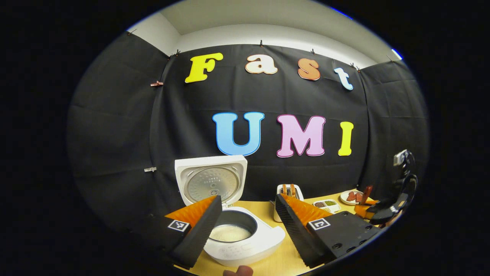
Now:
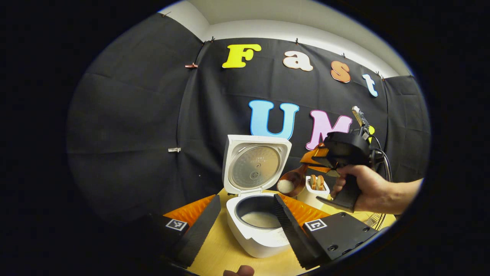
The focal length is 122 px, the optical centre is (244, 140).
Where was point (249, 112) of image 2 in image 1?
[213, 127]
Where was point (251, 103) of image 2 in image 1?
[214, 117]
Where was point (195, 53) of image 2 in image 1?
[160, 70]
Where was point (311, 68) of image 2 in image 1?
[275, 70]
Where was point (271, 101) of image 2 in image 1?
[234, 112]
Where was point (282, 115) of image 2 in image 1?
[247, 125]
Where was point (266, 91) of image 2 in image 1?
[229, 102]
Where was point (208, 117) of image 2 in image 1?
[175, 135]
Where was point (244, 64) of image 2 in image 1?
[206, 76]
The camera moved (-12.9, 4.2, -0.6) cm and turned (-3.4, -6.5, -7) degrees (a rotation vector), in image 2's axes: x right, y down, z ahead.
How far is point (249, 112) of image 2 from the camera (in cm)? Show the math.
Same point in image 1: (213, 127)
Lens distortion: small
Corrected for the turn = (213, 127) rotated by (3.4, 6.5, 7) degrees = (229, 117)
Shift in x = 229 − 249 = -20 px
Pixels from centre = 229 − 244 = -15 px
Depth = (focal length × move right − pixels from centre × move ahead) / shift = (122 × (-12.9) − (-15) × (-0.6)) / (-20) = (-1573.8 − 9) / (-20) = -1582.8 / (-20) = 79.1 cm
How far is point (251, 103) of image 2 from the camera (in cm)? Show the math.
Same point in image 1: (214, 117)
Lens distortion: too large to triangulate
Estimated depth ≈ 78.6 cm
